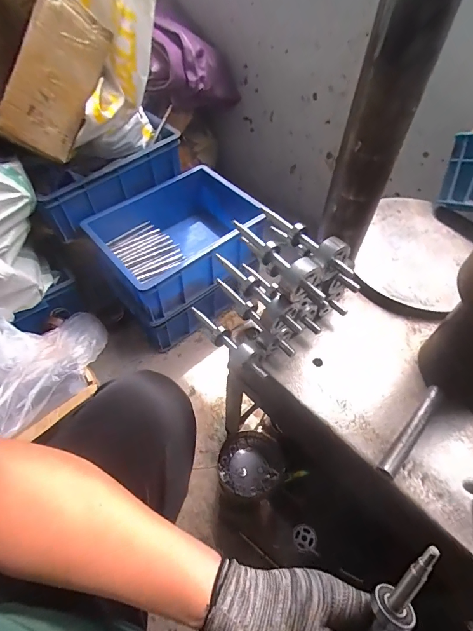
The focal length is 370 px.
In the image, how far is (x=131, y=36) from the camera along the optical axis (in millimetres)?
733

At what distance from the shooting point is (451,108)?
82.7cm

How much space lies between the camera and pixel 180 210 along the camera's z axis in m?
1.07

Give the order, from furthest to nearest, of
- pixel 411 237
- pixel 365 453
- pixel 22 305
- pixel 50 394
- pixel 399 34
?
pixel 22 305
pixel 50 394
pixel 411 237
pixel 365 453
pixel 399 34

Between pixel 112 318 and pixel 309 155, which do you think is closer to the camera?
pixel 112 318

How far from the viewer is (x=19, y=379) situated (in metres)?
0.77

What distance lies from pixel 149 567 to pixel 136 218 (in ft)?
2.81

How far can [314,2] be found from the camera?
91.2 centimetres

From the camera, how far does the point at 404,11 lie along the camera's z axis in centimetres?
30.7

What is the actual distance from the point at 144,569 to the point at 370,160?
0.46 meters

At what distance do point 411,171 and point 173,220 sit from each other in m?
0.66

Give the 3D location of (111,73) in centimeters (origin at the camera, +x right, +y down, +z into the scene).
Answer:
(-26.2, -50.8, 76.7)

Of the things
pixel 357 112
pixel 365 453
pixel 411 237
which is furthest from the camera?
pixel 411 237

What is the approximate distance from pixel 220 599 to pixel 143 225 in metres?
0.90

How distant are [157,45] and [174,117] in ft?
0.69

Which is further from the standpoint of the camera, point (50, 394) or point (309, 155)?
point (309, 155)

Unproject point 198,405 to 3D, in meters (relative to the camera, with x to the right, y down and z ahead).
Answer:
(-0.097, 0.229, 0.943)

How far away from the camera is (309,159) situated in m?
1.22

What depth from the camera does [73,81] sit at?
0.72 m

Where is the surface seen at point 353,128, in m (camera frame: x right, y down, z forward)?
(0.126, -0.200, 0.393)

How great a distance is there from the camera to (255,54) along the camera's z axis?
107.8 cm

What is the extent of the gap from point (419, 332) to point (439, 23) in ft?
1.24
